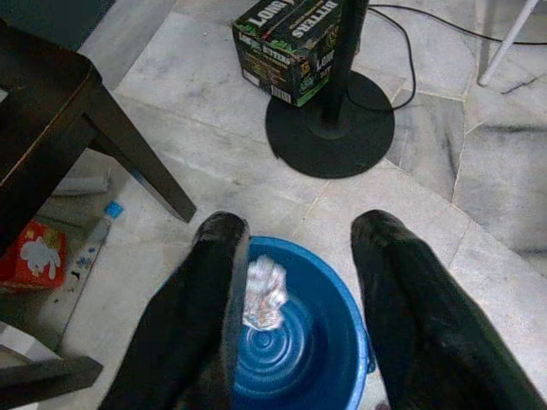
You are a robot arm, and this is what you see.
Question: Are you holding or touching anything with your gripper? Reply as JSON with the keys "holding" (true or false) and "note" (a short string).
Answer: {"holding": false, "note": "The fingers are open above a blue bucket, with nothing gripped between them."}

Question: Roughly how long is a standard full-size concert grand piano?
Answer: A concert grand piano is usually about 2.7 metres (9 feet) long.

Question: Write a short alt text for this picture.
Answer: Two black gripper fingers hover over a blue bucket on a grey marble-tiled floor.

Question: distance from camera to the point at column 288, row 220? Tell me briefly.
Answer: That's 71.6 cm.

Question: What's the distance between the red packet at column 26, row 255 and the dark stool at column 50, row 111? Tell me briefly.
Answer: Roughly 41.0 cm.

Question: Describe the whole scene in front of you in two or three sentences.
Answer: I am looking down at a grey marble-like tiled floor, with a round blue bucket holding a crumpled, whitish item between my two black fingers. Beyond it are a round black stand base with a pole, a dark printed carton and a black cable. On the left are the legs of a dark piece of furniture and a red item with a white design.

Question: Which is farther out, the dark stool at column 50, row 111 or the point at column 457, row 261? Tell me briefly.
Answer: It would be the point at column 457, row 261.

Question: How far off is the red packet at column 26, row 255 from whoever took this picture? Tell me briefly.
Answer: It's 60.0 cm away.

